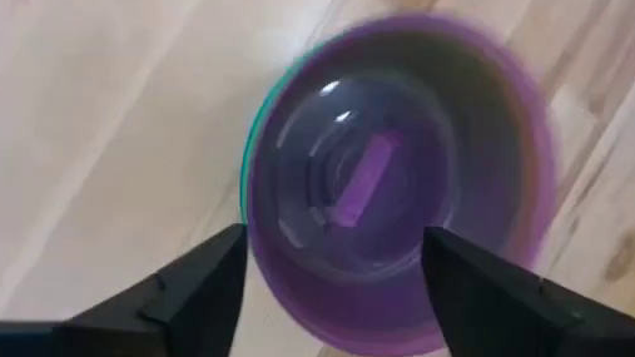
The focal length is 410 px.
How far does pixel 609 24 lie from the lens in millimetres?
227

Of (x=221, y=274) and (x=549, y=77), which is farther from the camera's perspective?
(x=549, y=77)

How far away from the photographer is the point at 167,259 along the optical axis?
0.568 ft

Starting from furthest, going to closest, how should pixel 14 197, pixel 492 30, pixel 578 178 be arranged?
pixel 578 178 → pixel 492 30 → pixel 14 197

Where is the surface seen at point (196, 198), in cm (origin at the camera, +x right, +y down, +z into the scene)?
(-5.2, 0.9, 17.3)

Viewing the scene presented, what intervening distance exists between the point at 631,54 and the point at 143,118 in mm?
267

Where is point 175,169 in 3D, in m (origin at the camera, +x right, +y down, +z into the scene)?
(-0.059, -0.004, 0.168)

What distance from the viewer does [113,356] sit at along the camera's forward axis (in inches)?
1.78

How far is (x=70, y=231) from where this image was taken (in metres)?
0.159

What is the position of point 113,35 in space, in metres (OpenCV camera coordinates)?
(-0.079, -0.055, 0.153)

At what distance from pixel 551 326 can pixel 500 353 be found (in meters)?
0.016

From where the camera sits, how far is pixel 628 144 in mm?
247

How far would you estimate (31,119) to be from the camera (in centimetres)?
14.9

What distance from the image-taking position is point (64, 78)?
0.150 metres

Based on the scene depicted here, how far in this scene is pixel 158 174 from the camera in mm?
166

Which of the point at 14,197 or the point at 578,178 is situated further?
the point at 578,178

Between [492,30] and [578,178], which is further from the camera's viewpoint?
[578,178]

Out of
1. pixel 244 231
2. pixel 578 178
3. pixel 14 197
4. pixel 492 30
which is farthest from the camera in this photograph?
pixel 578 178

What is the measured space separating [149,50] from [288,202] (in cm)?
8.3

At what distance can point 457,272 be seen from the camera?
87mm

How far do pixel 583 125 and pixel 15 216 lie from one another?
0.284 metres

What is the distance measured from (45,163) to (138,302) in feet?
0.393

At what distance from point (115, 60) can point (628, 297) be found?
0.326 metres
